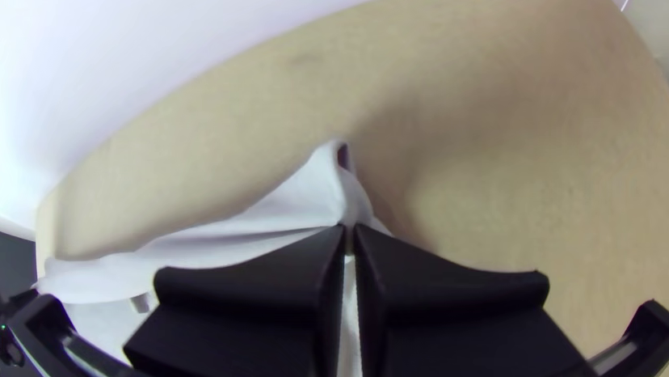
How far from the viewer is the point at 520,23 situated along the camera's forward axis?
0.453ft

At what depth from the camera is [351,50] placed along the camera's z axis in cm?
17.5

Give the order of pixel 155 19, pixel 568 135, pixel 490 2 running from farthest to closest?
pixel 155 19, pixel 490 2, pixel 568 135

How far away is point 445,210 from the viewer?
138 millimetres

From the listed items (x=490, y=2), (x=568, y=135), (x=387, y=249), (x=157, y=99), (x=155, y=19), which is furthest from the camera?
(x=157, y=99)

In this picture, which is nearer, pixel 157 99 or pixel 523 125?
pixel 523 125

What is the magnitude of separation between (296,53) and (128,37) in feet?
0.60

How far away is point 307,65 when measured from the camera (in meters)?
0.18

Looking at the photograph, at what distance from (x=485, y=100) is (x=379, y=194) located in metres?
0.09

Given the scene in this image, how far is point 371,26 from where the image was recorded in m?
0.17

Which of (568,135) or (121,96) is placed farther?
(121,96)

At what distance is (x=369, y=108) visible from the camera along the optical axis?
0.532ft

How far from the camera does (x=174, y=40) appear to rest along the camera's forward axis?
0.22 meters

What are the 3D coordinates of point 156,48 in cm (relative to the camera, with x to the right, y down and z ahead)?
(-18.8, -13.7, 21.6)

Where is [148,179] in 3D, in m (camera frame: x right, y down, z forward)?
(-0.175, -0.004, 0.218)

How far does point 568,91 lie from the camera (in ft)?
0.40

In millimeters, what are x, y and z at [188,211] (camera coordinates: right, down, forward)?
(-112, 20, 193)

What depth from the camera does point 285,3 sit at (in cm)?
21.0

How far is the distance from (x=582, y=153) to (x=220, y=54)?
0.29 metres

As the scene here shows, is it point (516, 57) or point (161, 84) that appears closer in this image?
point (516, 57)

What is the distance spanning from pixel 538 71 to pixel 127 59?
372 millimetres

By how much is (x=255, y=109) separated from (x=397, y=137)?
0.340 feet

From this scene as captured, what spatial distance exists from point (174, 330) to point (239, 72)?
212 millimetres
